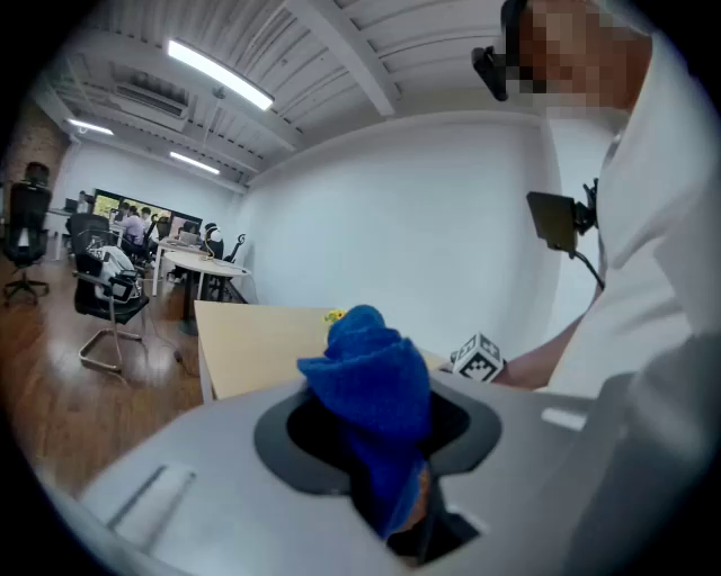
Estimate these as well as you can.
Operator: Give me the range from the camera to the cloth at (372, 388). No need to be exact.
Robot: about 3 inches
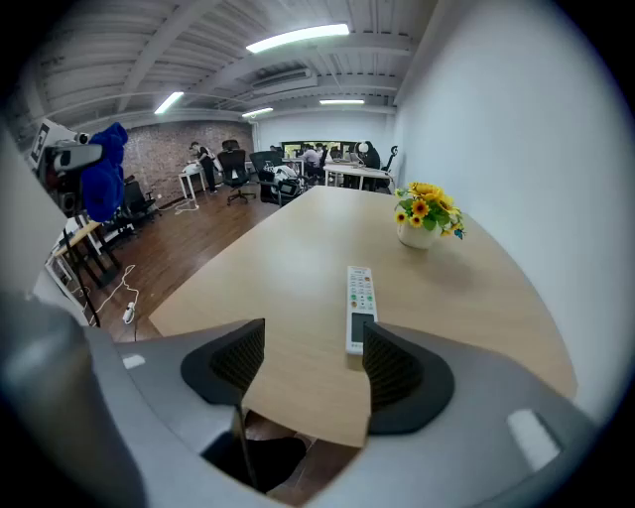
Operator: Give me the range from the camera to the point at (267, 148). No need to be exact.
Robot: about 191 inches
